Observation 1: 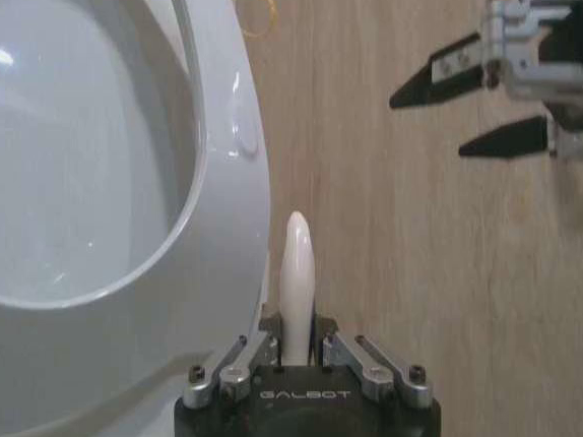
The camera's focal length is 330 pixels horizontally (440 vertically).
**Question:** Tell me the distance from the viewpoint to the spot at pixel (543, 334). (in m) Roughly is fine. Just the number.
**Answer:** 0.42

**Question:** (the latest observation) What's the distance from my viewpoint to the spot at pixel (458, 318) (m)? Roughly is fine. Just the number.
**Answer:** 0.48

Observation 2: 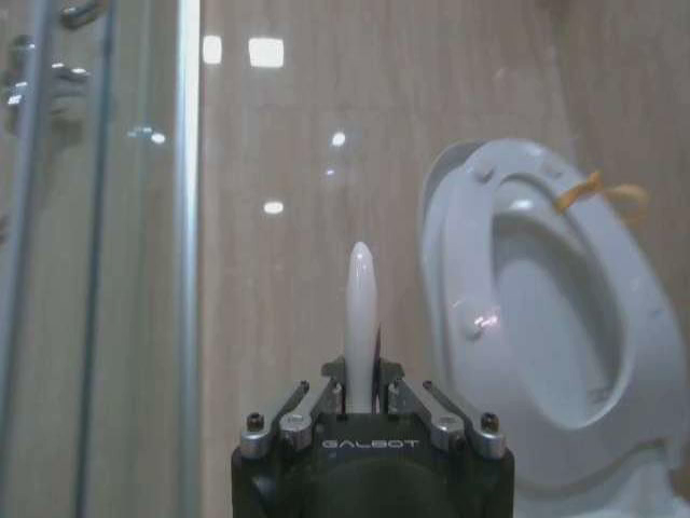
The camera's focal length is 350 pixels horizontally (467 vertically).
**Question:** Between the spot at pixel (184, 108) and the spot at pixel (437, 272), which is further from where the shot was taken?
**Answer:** spot at pixel (184, 108)

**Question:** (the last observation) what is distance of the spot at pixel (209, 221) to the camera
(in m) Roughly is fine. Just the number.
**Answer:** 0.73

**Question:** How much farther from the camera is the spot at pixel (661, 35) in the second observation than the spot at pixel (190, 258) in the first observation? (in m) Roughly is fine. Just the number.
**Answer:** 0.55

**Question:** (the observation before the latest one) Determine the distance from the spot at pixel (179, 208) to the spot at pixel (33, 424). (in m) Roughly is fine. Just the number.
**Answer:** 0.17

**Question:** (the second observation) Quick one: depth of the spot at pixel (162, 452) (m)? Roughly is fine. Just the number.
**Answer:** 0.60

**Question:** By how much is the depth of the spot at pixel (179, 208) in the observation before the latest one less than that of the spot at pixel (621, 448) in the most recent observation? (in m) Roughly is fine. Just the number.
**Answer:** 0.17

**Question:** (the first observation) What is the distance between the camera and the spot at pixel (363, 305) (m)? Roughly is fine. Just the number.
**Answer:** 0.57

